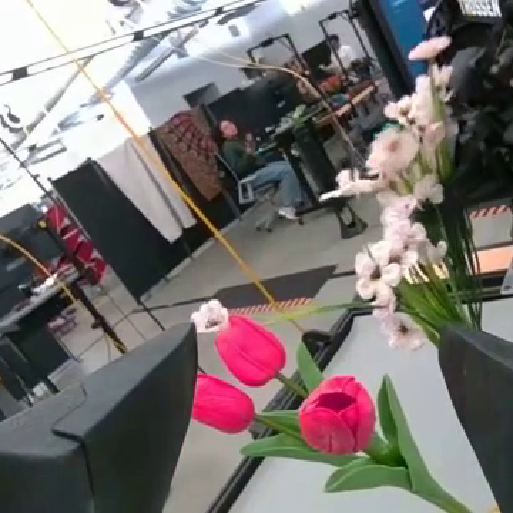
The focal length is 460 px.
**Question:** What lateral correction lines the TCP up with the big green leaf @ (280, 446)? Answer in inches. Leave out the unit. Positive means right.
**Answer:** -0.6

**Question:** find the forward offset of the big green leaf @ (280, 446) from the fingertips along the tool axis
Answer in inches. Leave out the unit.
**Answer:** 5.6

